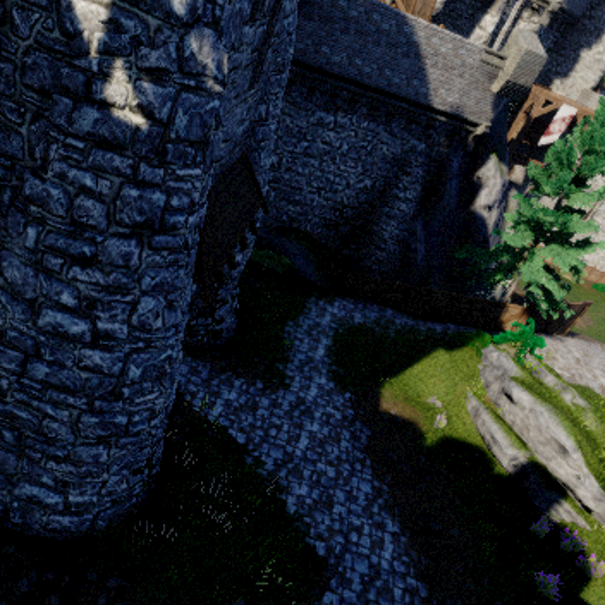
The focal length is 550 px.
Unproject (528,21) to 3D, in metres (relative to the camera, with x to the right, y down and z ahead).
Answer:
(14.59, -18.04, 42.14)

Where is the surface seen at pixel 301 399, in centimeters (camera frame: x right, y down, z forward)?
(-9, 329, 1794)

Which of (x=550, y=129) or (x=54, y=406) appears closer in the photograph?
(x=54, y=406)

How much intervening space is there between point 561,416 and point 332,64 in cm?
1531

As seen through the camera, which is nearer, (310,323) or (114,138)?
(114,138)

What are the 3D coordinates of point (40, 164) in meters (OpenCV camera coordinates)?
(-3.97, -2.02, 8.34)

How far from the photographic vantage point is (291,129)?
2441 cm

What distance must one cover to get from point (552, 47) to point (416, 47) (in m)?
25.4

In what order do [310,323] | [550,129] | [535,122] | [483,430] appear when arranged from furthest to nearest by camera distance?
[535,122], [550,129], [310,323], [483,430]

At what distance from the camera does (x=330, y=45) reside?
74.4 ft

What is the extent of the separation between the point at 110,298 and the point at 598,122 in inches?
867

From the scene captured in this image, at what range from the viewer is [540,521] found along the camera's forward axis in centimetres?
1651

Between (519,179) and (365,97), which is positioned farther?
(519,179)

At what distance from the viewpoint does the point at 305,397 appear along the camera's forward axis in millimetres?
18119

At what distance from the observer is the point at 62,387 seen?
30.1 ft

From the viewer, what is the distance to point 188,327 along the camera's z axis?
17.9 m

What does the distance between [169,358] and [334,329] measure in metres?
13.6

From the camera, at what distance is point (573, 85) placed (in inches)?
1853

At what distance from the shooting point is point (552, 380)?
20013 millimetres

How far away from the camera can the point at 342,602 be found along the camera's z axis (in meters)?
11.9

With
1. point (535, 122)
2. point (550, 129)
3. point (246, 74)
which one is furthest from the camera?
point (535, 122)

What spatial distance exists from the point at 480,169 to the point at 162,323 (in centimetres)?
2369

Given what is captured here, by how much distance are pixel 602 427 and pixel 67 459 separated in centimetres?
1688
